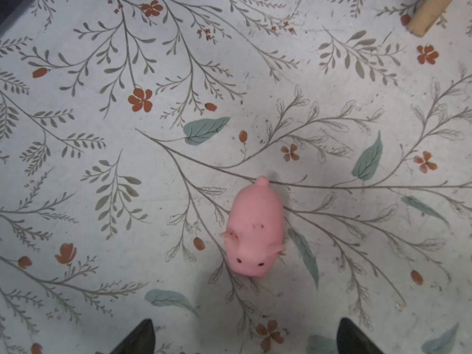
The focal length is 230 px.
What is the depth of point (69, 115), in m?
0.158
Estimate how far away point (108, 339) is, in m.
0.127
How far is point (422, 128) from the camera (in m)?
0.152
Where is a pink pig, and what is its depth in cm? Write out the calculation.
Pixel: (254, 229)
Endpoints: (225, 229), (285, 225)
Size in the image = √((285 − 225)² + (229 − 225)²) = 60 px
Actual size ≈ 3.1 cm
Distance from the camera = focal length × actual size / size in the image = 230 × 3.1 / 60 = 11.9 cm
